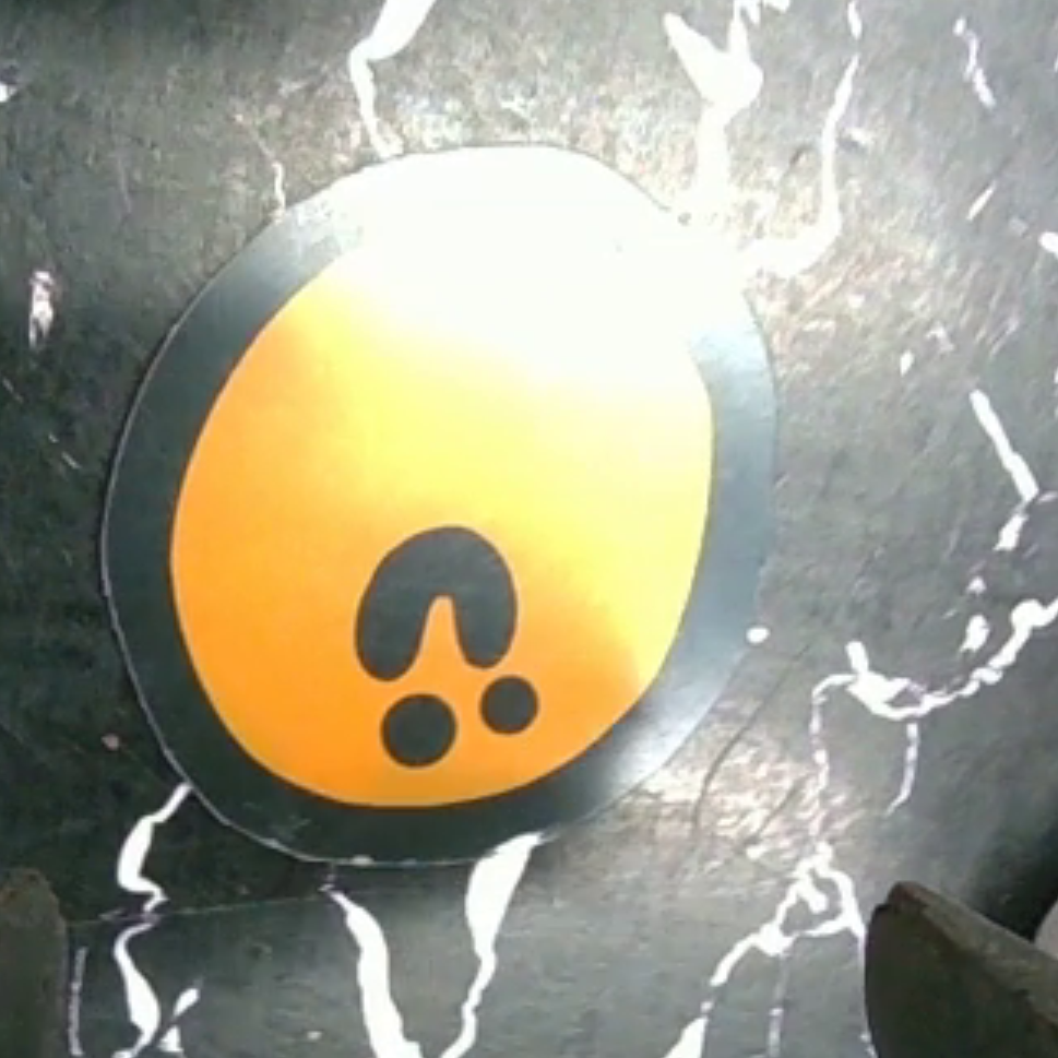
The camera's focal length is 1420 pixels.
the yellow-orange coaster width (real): 0.08 metres
